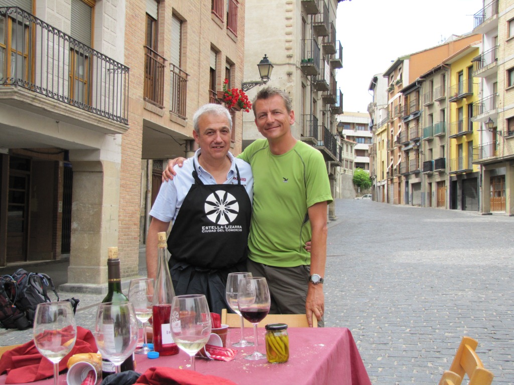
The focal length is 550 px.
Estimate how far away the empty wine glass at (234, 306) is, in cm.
232.0
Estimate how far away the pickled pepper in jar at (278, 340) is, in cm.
206.8
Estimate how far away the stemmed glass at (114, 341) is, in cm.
167.1
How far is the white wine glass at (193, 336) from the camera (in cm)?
178.4
